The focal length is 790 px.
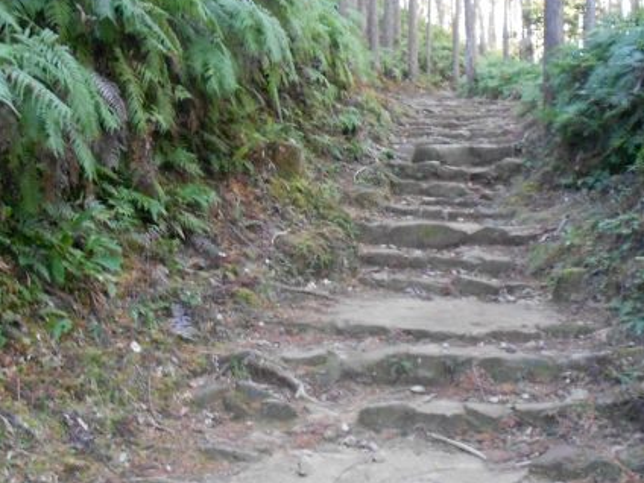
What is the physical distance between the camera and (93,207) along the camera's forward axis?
5142mm

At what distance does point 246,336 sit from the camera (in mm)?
5594

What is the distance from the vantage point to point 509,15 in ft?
145

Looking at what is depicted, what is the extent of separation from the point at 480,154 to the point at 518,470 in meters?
6.44

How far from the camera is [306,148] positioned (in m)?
8.51

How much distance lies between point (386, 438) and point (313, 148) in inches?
182

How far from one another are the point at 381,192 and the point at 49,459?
17.5 ft

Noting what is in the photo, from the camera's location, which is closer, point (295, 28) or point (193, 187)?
point (193, 187)

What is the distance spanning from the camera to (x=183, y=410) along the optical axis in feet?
15.5

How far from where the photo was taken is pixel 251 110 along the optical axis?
7154 mm

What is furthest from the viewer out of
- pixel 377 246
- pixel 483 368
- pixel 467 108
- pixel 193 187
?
pixel 467 108

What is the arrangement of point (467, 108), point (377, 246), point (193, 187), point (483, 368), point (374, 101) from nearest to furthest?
1. point (483, 368)
2. point (193, 187)
3. point (377, 246)
4. point (374, 101)
5. point (467, 108)

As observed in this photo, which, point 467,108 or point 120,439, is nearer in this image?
point 120,439

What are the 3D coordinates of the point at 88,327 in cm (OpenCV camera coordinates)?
(-137, 51, 472)

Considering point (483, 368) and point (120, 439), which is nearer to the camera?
point (120, 439)

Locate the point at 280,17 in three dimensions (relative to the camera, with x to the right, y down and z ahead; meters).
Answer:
(-0.42, -2.27, 8.01)

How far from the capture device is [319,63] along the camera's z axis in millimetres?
9492

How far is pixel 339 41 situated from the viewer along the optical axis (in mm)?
10075

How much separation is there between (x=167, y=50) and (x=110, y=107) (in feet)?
2.67

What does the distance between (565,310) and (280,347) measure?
7.34 ft

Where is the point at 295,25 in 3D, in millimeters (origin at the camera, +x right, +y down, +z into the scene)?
(-268, -2218, 8109)

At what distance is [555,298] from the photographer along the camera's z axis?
6320mm

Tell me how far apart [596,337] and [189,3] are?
372cm
